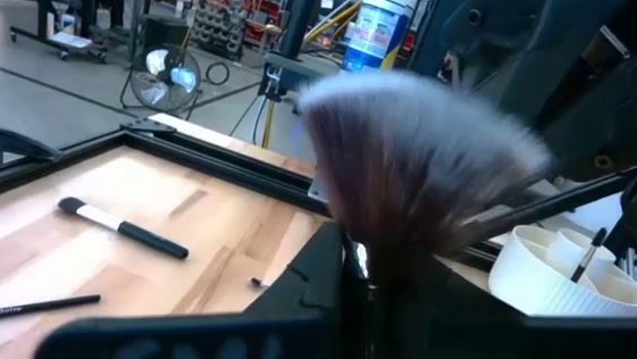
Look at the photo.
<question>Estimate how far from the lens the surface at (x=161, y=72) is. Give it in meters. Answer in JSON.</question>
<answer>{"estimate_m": 2.870}</answer>
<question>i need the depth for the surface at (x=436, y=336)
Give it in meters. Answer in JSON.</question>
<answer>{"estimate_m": 0.058}</answer>
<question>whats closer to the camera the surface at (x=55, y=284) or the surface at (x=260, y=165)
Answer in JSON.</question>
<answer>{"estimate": "surface at (x=55, y=284)"}</answer>
